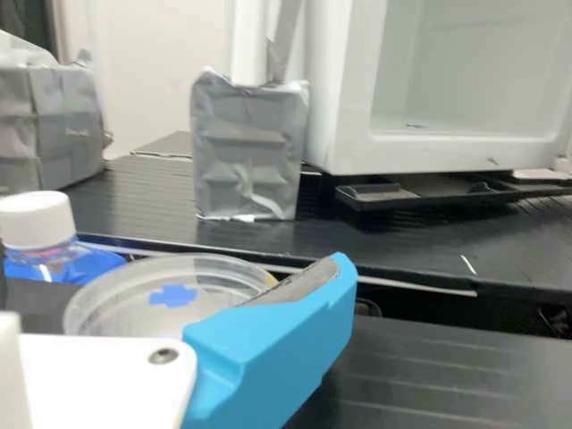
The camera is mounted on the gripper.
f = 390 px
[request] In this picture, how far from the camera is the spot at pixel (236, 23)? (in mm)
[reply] 295 millimeters
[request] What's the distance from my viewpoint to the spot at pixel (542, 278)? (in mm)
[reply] 270 millimeters
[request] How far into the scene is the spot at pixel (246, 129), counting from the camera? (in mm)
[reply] 319 millimeters
